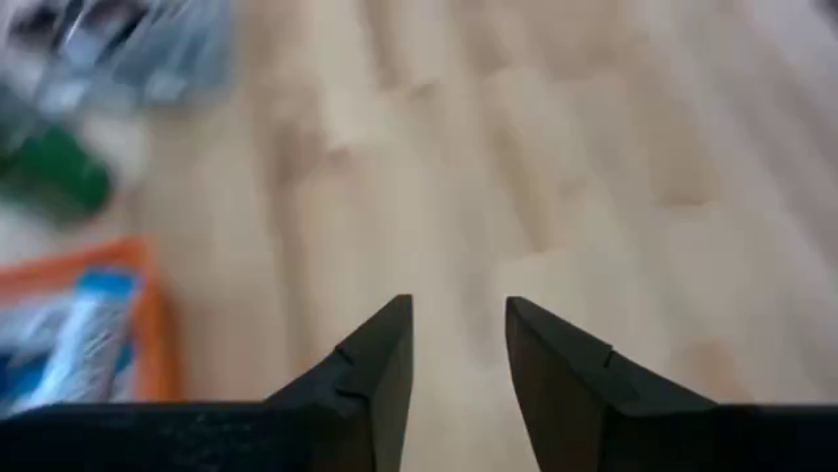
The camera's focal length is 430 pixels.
Operator: I'm aiming for the orange basket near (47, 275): left or right from here?
Robot: In the photo, the orange basket is found to the left of the gripper.
Operator: Distance, please: fingertips to the green soda can.
Robot: The green soda can is located 10.4 inches from the end effector's fingertips.
Operator: Determine the axial distance between the fingertips and the orange basket.
Robot: Depth-wise, along the approach, the orange basket lies in front of the fingers by 4.0 inches.
